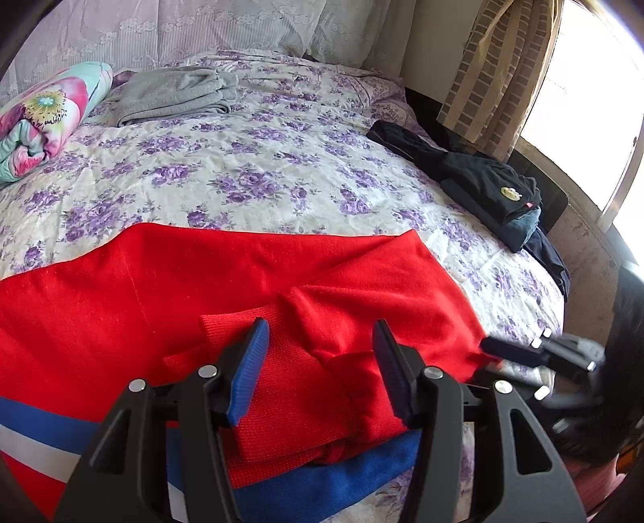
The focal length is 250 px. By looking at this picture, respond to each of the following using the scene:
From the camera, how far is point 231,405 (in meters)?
0.06

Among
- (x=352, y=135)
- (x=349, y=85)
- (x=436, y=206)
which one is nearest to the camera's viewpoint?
(x=436, y=206)

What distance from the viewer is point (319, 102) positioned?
56.3 cm

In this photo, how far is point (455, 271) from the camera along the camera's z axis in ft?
0.75

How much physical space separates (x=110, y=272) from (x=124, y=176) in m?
0.16

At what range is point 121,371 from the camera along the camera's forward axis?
87mm

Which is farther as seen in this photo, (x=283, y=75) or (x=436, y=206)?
(x=283, y=75)

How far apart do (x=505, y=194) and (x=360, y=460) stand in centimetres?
47.0

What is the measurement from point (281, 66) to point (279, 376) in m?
0.73

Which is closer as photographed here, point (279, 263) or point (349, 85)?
point (279, 263)

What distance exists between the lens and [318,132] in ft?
1.38

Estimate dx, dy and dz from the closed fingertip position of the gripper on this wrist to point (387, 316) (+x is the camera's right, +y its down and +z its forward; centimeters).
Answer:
(4.2, -0.3, 1.6)

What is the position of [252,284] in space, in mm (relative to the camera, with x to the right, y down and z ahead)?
(-42, 12, 150)

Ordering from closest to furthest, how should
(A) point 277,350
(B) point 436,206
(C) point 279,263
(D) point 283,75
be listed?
(A) point 277,350 < (C) point 279,263 < (B) point 436,206 < (D) point 283,75

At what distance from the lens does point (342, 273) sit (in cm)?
16.2

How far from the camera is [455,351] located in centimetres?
14.4

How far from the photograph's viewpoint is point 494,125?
580 millimetres

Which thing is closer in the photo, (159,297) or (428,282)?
(159,297)

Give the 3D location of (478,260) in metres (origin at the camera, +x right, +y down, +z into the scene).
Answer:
(0.206, -0.005, 0.273)

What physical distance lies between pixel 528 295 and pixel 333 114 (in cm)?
58.7

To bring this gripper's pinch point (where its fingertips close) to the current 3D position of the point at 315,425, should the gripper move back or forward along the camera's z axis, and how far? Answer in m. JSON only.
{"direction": "back", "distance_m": 0.037}

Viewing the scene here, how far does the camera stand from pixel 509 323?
20.2cm

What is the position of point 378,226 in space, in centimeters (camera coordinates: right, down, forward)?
(5.9, -3.8, 24.2)

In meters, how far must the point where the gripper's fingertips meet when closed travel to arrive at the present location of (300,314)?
0.01

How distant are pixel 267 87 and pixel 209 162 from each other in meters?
0.42

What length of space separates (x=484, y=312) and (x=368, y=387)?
16.6cm

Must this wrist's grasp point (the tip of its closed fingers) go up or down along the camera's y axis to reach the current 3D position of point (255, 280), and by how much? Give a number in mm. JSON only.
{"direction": "up", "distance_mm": 25}
